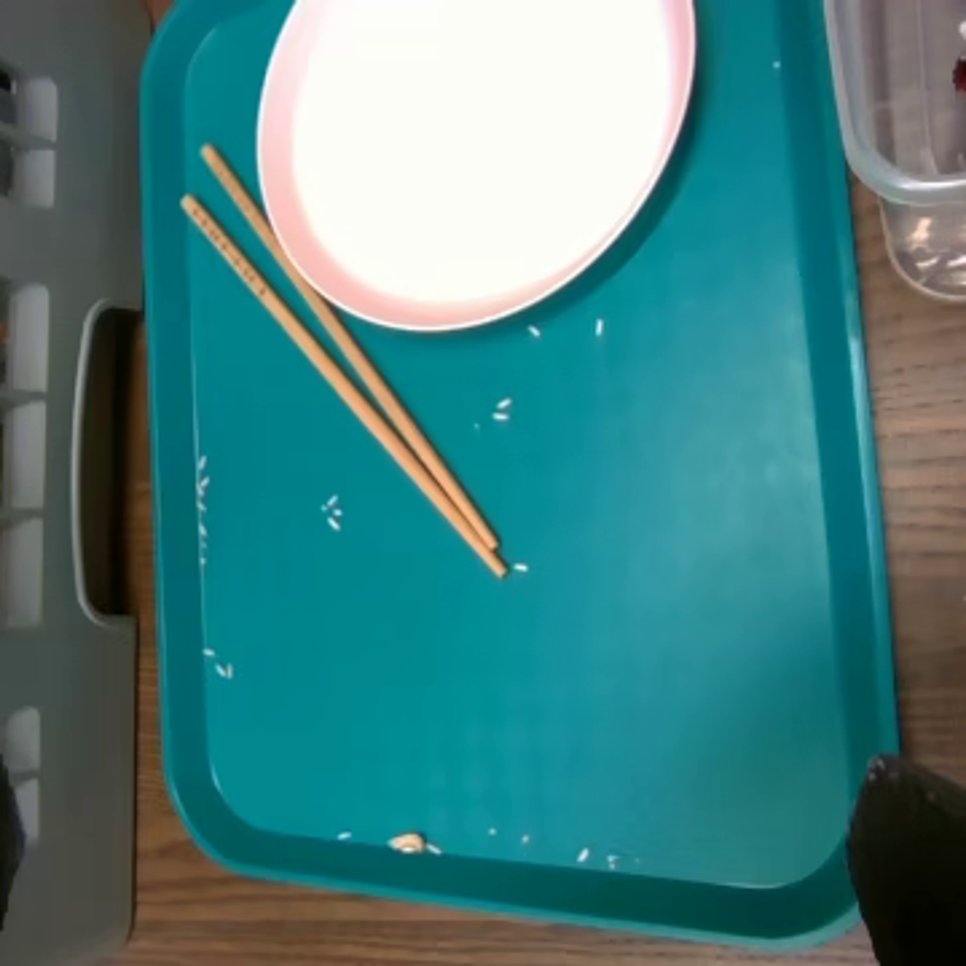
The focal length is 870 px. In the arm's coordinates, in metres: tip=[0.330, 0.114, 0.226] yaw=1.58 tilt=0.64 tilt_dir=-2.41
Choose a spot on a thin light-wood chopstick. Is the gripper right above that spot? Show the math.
Thin light-wood chopstick: pixel (213, 232)
Going straight down, the gripper lands at: (726, 606)
Error right in the image: about -0.230 m
Error up in the image: about 0.164 m
Image right, in the arm's axes = (cos(yaw), sin(yaw)) = (cos(1.58), sin(1.58)) = (-0.009, 1.000)
Image up, in the arm's axes = (-sin(yaw), cos(yaw)) = (-1.000, -0.009)
Move = error right * image right + error up * image up = -0.230 * (-0.009, 1.000) + 0.164 * (-1.000, -0.009) = (-0.162, -0.231) m
Goal = tip + move = (0.330, 0.114) + (-0.162, -0.231) = (0.168, -0.117) m
Distance to move = sqrt((-0.162)^2 + (-0.231)^2) = 0.282 m
Lined up (within 0.02 m)? 0.282 >= 0.02, so no
